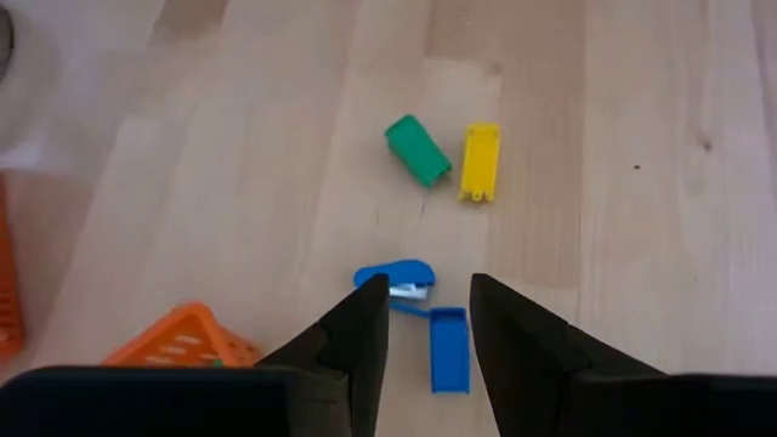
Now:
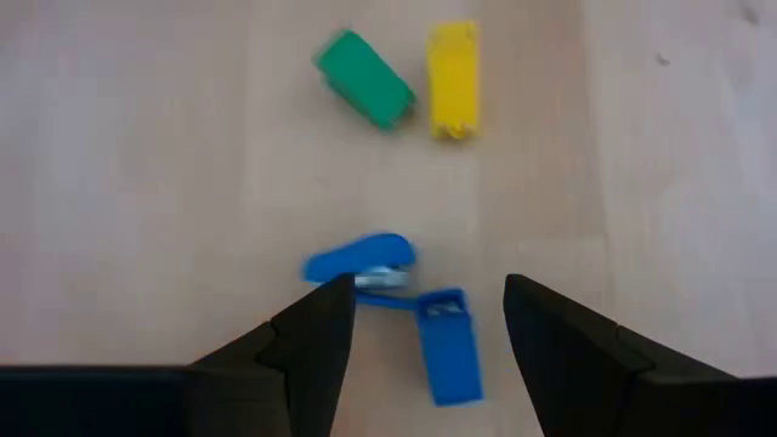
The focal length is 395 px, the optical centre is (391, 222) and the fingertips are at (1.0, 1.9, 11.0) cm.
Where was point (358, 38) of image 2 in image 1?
[415, 121]
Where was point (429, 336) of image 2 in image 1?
[436, 339]
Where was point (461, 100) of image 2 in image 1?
[484, 175]
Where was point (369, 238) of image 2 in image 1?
[402, 261]
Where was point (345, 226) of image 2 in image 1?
[386, 251]
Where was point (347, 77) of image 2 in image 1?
[405, 146]
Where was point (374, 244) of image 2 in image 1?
[406, 266]
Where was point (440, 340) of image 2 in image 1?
[443, 343]
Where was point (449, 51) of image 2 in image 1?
[479, 141]
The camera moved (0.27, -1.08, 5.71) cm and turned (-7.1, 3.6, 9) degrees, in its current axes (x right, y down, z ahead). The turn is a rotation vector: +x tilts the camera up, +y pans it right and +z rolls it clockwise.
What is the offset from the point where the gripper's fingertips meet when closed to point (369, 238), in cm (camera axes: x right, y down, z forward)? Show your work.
Same point in image 1: (402, 261)
Lens distortion: small
With the camera's turn undone = (402, 261) rotated by (7.1, -3.6, -9) degrees = (379, 212)
Shift in y = 212 − 238 = -26 px
Pixels from centre = 212 − 222 = -10 px
Depth = (focal length × move down − pixels from centre × move ahead) / shift = (395 × (-1.08) − (-10) × 5.71) / (-26) = (-426.6 − (-57.1)) / (-26) = -369.5 / (-26) = 14.2 cm
Right of the camera = (x − centre x) × depth / focal length = (369 − 391) × 14.2 / 395 = -0.8 cm
Down from the camera = (y − centre y) × depth / focal length = (238 − 222) × 14.2 / 395 = 0.6 cm
From the fingertips = (right, down, depth) − fingertips = (-0.8, 0.6, 14.2) − (1.0, 1.9, 11.0) = (-1.8, -1.3, 3.2) cm
Would closing now pinch that exact spot? no
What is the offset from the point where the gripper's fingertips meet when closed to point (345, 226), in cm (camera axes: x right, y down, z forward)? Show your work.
Same point in image 1: (386, 251)
Lens distortion: small
With the camera's turn undone = (386, 251) rotated by (7.1, -3.6, -9) degrees = (362, 205)
Shift in y = 205 − 226 = -21 px
Pixels from centre = 205 − 222 = -17 px
Depth = (focal length × move down − pixels from centre × move ahead) / shift = (395 × (-1.08) − (-17) × 5.71) / (-21) = (-426.6 − (-97.07)) / (-21) = -329.53 / (-21) = 15.7 cm
Right of the camera = (x − centre x) × depth / focal length = (345 − 391) × 15.7 / 395 = -1.8 cm
Down from the camera = (y − centre y) × depth / focal length = (226 − 222) × 15.7 / 395 = 0.2 cm
From the fingertips = (right, down, depth) − fingertips = (-1.8, 0.2, 15.7) − (1.0, 1.9, 11.0) = (-2.8, -1.7, 4.7) cm
Would closing now pinch that exact spot? no
